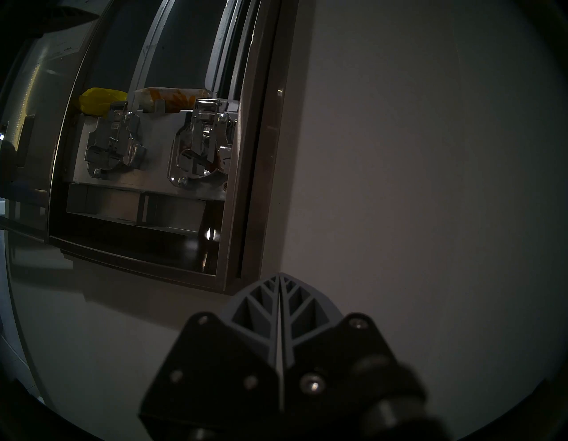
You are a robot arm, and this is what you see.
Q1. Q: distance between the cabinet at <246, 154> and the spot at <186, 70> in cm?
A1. That's roughly 15.4 centimetres.

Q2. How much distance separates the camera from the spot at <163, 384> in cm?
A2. Roughly 5.0 centimetres from the viewpoint.

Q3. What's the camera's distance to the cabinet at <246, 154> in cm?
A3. 22.6 centimetres or so.

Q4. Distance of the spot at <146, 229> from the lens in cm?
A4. Its depth is about 23.8 centimetres.

